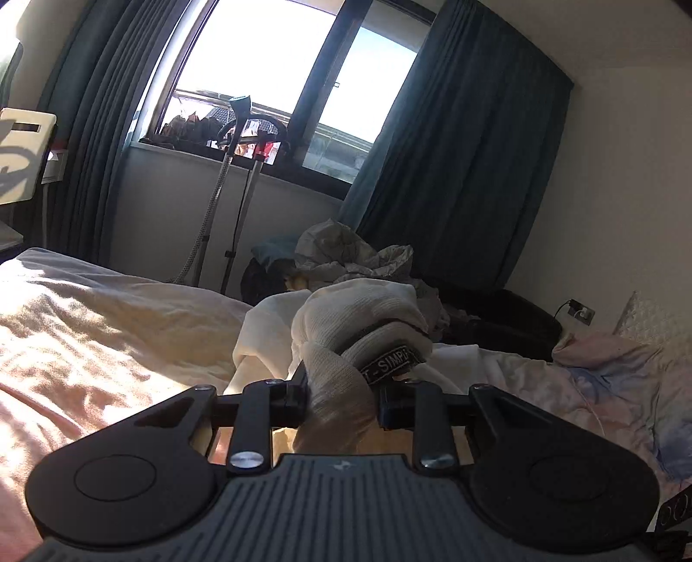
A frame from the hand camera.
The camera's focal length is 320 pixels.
the spot at pixel (254, 82) observed depth: 1.50 m
the garment steamer stand at (251, 186) camera range: 1.18 m
the wall socket at (582, 312) camera distance: 1.33 m
